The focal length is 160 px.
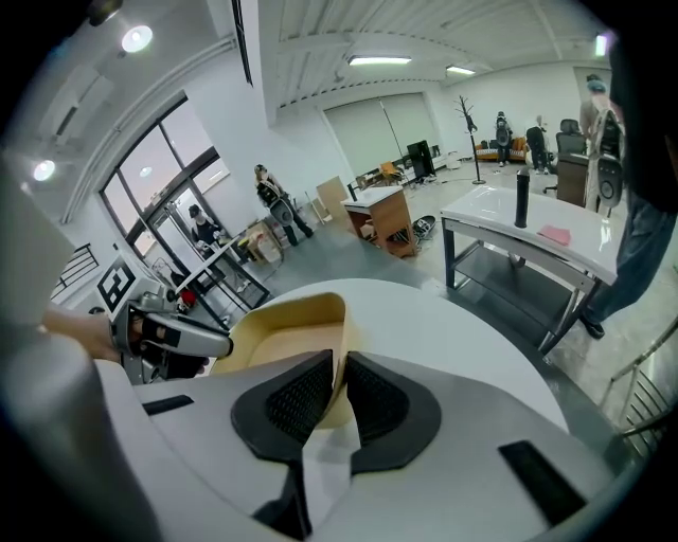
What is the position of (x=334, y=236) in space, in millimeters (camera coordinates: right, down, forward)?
(-82, -611, 2360)

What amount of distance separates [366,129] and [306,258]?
12.252 feet

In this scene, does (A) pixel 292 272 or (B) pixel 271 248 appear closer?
(A) pixel 292 272

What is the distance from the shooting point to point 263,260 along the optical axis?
9.940 ft

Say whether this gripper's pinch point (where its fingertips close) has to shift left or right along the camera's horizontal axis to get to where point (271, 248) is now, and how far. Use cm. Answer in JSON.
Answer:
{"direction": "left", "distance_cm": 123.5}

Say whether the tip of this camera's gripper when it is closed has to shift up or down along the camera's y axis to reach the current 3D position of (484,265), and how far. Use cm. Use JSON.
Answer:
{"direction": "up", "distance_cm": 11.9}

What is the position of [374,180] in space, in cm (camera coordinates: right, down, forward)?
(86.2, -240.5, 358.2)

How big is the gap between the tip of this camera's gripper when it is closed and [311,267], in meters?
1.85

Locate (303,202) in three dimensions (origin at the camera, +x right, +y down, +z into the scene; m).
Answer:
(-0.782, -1.617, 3.245)

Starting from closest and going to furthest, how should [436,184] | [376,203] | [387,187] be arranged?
[376,203] < [387,187] < [436,184]

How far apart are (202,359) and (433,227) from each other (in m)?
2.38

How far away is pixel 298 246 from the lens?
2.86m

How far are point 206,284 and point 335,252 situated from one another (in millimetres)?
3443

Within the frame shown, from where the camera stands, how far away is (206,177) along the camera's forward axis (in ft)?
8.60

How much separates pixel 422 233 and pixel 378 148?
10.741ft

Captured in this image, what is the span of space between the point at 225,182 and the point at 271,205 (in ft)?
5.90

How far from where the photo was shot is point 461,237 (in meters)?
1.53

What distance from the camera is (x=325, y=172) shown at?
3280mm

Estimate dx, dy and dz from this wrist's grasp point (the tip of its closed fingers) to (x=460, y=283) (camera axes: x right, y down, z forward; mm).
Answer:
(847, -13, 860)

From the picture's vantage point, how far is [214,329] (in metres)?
0.17

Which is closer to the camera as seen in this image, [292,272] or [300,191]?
[292,272]

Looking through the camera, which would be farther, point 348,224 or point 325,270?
point 348,224

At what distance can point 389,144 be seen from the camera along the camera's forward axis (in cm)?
346.7

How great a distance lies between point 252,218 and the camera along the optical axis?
11.074 ft

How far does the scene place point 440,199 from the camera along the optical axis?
2.45m

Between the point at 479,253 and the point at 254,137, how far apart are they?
4105 mm

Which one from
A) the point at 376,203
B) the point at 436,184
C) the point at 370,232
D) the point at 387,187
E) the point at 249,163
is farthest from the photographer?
the point at 436,184
